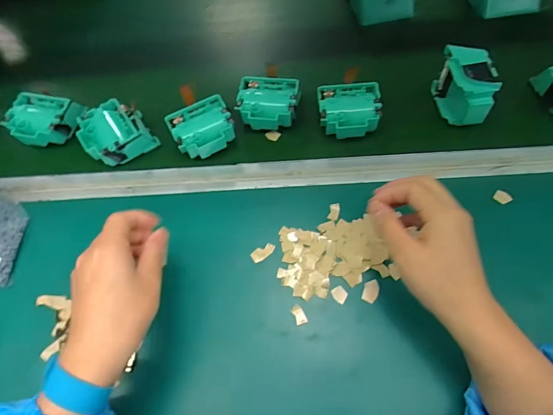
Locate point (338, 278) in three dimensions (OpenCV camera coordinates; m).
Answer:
(0.066, 0.076, 0.419)

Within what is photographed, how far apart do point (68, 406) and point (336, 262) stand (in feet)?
0.886

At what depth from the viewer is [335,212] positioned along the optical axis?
452 millimetres

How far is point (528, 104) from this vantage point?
19.67 inches

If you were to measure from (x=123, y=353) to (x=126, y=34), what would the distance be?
598 millimetres

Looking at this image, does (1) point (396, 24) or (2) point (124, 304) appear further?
(1) point (396, 24)

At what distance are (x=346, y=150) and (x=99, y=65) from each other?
473 mm

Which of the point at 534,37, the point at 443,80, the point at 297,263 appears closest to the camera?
the point at 297,263

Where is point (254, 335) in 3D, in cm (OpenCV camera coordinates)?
(-2.4, 13.7, 42.2)

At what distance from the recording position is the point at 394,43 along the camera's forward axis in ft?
1.910

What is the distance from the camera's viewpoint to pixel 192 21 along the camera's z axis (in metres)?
0.684

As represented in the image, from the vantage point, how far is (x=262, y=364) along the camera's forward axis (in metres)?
0.414

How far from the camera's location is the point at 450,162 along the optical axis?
1.532 ft

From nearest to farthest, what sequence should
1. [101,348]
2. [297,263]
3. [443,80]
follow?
1. [101,348]
2. [297,263]
3. [443,80]

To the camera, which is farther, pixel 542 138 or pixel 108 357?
pixel 542 138

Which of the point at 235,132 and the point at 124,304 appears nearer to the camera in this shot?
the point at 124,304

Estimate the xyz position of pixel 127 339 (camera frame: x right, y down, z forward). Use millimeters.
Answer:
(-117, 104, 311)

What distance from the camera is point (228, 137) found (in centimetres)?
48.7

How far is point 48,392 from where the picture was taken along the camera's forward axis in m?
0.288

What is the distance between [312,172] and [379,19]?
0.258 metres

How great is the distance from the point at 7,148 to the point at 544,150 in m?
0.698

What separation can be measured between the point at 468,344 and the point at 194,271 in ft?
0.942

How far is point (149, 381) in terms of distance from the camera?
43.1 centimetres
